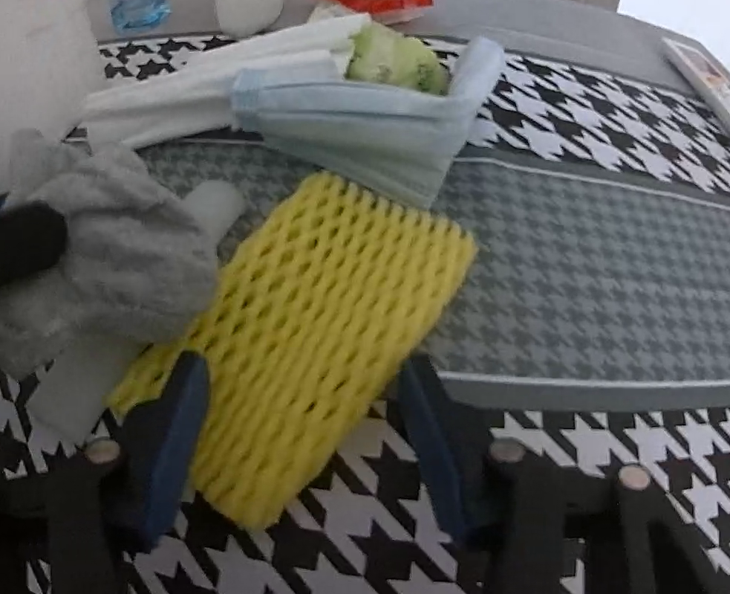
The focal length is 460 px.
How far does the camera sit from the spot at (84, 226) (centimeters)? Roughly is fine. ~10 cm
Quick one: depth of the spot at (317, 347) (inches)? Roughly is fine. ~5 in
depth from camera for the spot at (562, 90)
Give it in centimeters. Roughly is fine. ~24 cm
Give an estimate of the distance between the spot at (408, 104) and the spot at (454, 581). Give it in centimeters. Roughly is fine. ~15 cm
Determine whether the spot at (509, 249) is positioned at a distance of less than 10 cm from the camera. nope
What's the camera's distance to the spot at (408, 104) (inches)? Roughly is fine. ~6 in
